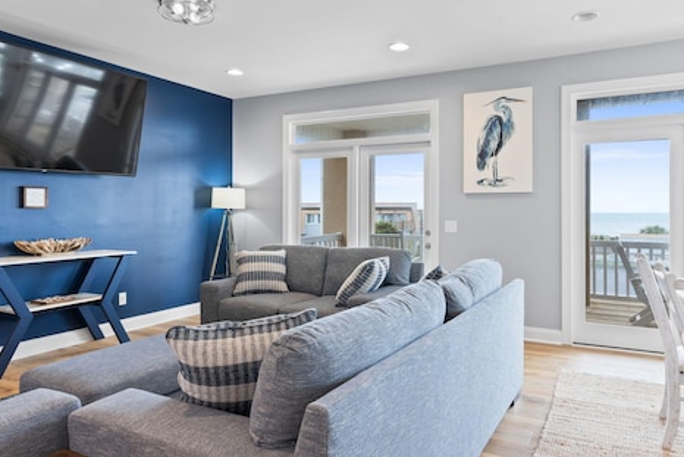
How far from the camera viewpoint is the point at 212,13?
3316 mm

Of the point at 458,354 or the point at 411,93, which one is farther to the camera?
the point at 411,93

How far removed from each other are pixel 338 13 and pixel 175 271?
335 cm

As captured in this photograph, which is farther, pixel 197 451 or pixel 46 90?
pixel 46 90

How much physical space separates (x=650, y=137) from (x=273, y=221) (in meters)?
3.88

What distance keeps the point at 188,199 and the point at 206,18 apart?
2630 millimetres

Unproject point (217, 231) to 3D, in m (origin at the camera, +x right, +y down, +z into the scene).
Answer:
(-1.46, 0.03, 5.98)

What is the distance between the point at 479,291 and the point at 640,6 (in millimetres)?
2269

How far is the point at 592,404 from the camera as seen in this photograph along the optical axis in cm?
292

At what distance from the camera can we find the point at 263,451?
127cm

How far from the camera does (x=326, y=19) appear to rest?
3472 millimetres

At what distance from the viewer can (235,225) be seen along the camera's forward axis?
6.09m

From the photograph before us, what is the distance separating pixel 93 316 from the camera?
451 centimetres

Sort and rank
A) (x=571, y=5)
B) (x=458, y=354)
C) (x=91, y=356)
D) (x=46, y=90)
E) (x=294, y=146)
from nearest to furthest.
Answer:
1. (x=458, y=354)
2. (x=91, y=356)
3. (x=571, y=5)
4. (x=46, y=90)
5. (x=294, y=146)

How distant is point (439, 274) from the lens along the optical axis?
9.71ft

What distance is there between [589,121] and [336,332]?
12.0ft

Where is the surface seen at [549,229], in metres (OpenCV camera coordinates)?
(1.81, 0.01, 4.25)

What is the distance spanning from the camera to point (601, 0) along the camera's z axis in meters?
3.04

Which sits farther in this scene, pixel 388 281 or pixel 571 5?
pixel 388 281

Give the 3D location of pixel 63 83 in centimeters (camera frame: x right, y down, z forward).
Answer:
(-215, -113, 393)

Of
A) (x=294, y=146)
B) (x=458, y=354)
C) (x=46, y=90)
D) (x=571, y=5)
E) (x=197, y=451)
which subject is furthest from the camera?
(x=294, y=146)

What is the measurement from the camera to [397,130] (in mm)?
5052

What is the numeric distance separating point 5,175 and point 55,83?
0.82 meters
